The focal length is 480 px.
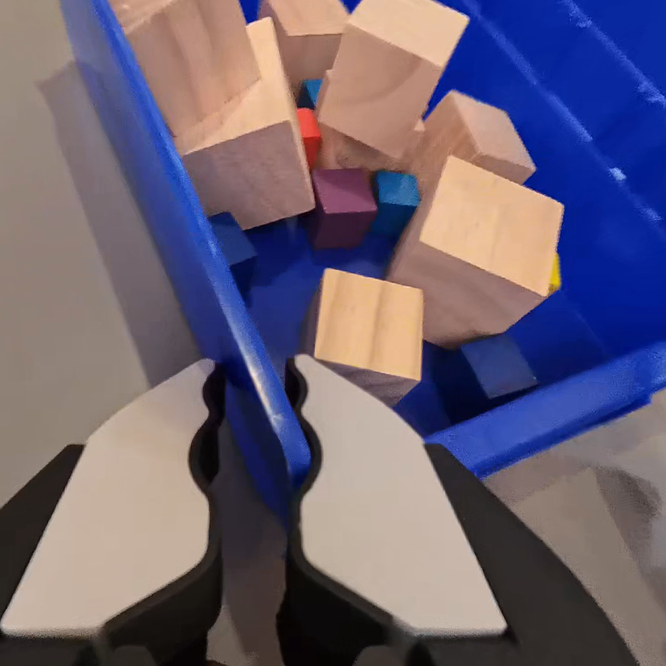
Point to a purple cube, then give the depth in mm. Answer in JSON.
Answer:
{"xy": [341, 205], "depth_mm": 223}

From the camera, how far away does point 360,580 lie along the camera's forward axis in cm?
6.6

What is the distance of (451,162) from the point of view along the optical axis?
211 mm

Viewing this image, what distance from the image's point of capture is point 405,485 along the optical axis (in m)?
0.085

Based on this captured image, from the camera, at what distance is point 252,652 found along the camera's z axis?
0.146m

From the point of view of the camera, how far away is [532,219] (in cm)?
20.8

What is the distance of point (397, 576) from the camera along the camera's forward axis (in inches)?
2.64

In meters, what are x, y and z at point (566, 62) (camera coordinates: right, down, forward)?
(0.098, -0.115, 0.249)

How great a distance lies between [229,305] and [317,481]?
0.142ft

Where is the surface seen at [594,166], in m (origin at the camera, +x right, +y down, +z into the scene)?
(0.113, -0.071, 0.248)

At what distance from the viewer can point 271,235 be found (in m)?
0.237

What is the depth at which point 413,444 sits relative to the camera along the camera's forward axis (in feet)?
0.312
